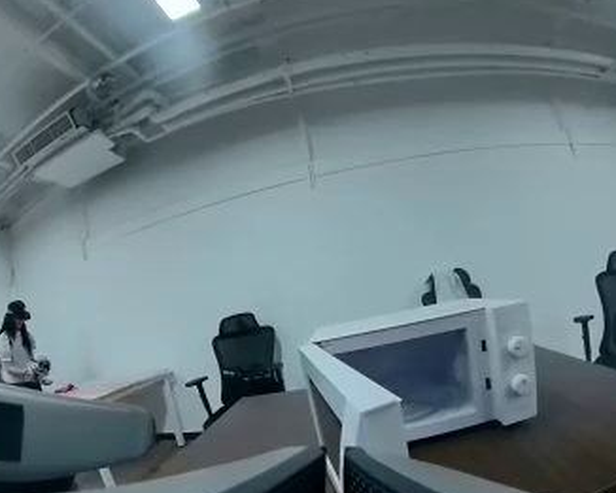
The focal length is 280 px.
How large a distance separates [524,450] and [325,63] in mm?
2418

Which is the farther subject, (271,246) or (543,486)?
(271,246)

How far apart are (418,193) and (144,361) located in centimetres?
296.8

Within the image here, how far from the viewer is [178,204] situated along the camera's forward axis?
108.01 inches

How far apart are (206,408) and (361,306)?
4.610 feet

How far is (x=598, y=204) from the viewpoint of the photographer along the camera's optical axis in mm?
1938

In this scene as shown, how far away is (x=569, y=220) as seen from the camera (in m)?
1.976

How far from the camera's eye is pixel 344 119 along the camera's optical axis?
2.570 meters

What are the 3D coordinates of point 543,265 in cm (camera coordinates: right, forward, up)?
(194.7, 195.3, -6.7)

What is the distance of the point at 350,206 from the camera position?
2.382m

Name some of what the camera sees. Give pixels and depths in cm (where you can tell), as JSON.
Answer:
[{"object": "person", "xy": [17, 344]}, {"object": "door", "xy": [348, 405], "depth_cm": 17.6}]

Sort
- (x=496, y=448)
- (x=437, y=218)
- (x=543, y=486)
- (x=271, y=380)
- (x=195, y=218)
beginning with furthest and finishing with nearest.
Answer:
(x=195, y=218) > (x=437, y=218) > (x=271, y=380) > (x=496, y=448) > (x=543, y=486)

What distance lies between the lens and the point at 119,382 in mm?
2144

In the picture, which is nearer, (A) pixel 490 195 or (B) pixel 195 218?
(A) pixel 490 195

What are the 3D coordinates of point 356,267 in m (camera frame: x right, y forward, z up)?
(0.382, 2.267, -0.159)

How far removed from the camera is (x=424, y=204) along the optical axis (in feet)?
7.424

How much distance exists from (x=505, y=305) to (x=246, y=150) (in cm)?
263.5

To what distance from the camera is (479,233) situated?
2.123 metres
